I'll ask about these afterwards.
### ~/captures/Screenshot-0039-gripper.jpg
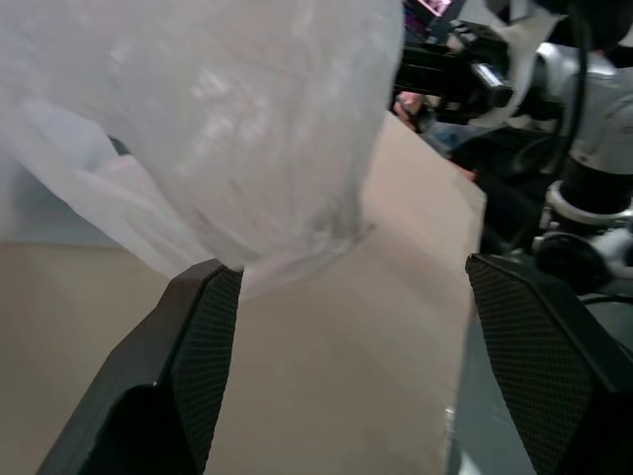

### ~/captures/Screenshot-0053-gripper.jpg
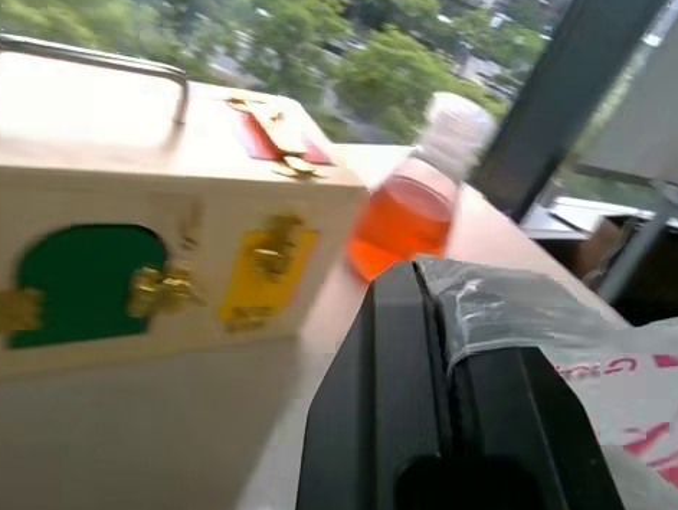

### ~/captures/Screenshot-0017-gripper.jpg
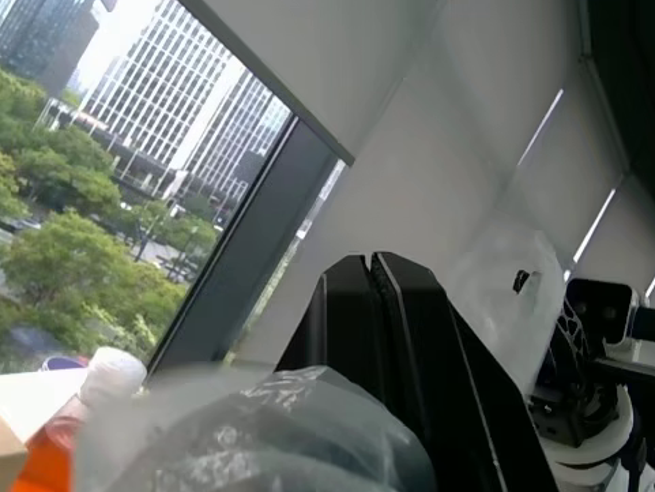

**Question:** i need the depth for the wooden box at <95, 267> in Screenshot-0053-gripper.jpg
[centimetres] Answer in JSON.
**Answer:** {"result_cm": 24.8}

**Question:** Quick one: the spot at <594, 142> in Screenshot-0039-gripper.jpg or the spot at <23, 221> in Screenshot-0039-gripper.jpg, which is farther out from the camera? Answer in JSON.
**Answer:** {"result": "spot at <594, 142> in Screenshot-0039-gripper.jpg"}

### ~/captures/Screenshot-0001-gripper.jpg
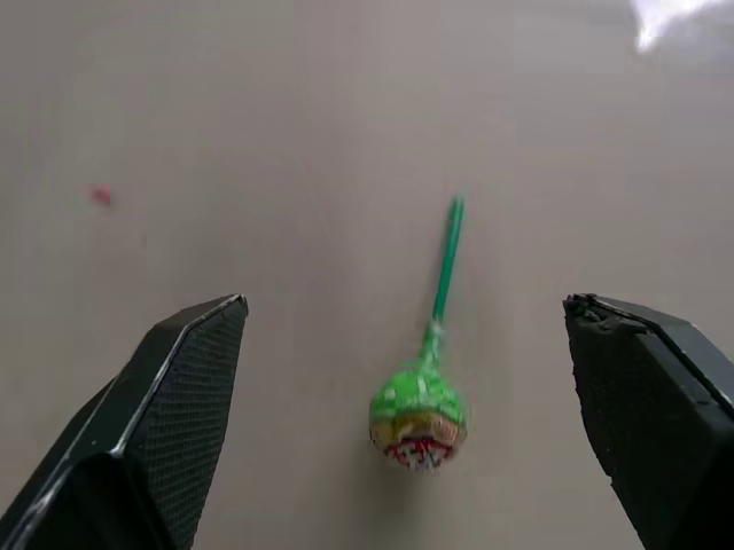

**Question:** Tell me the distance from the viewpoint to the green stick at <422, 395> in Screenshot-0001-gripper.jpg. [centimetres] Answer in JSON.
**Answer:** {"result_cm": 11.7}

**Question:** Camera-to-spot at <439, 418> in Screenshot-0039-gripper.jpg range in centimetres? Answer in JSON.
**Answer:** {"result_cm": 25.6}

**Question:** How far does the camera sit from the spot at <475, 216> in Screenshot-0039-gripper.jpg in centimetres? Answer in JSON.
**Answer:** {"result_cm": 52.6}

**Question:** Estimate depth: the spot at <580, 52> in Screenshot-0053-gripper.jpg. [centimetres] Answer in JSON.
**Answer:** {"result_cm": 84.7}

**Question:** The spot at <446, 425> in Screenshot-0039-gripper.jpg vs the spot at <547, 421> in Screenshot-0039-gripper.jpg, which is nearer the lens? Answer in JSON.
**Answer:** {"result": "spot at <547, 421> in Screenshot-0039-gripper.jpg"}

